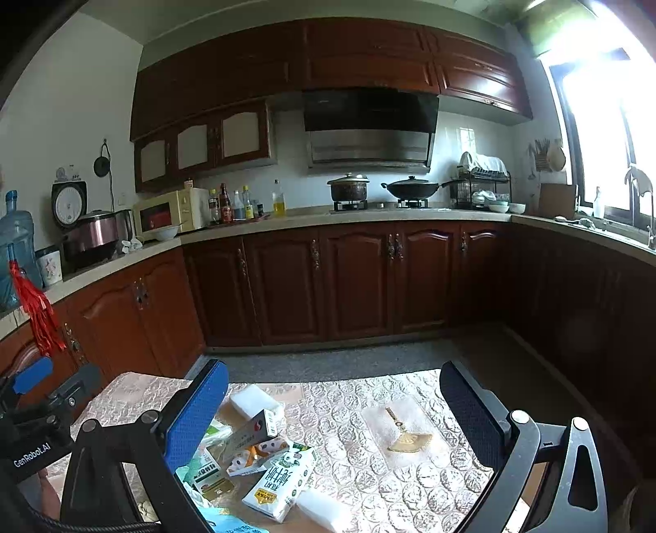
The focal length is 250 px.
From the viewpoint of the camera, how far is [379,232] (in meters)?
1.257

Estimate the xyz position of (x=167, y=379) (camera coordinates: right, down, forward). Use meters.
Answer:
(-0.383, 0.208, 0.483)

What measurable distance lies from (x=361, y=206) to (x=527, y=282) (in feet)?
3.619

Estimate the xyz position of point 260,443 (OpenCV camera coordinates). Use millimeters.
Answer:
(-90, 196, 275)

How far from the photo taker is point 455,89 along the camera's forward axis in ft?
3.727

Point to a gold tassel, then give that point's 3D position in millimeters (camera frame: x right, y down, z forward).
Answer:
(407,439), at (118, 226, 326)

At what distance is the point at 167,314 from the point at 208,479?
106.8cm

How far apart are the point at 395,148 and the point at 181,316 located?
5.670 feet

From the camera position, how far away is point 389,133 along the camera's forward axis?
1.478 metres

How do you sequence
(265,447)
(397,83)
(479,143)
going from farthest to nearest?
(479,143) → (397,83) → (265,447)

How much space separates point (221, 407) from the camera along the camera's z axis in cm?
41.2

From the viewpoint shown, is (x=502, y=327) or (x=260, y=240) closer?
(x=260, y=240)

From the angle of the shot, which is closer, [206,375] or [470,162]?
[206,375]

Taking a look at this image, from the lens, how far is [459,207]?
5.256 ft

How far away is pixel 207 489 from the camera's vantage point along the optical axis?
0.226 metres

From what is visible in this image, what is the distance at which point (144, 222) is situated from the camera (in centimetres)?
132.4

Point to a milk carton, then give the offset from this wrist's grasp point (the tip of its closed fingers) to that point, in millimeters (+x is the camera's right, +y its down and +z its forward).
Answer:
(281, 482), offset (-61, 199, 114)

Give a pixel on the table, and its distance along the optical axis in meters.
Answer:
(352, 443), 0.335 meters

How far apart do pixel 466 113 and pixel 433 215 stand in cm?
115.0

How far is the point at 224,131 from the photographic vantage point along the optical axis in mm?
1273
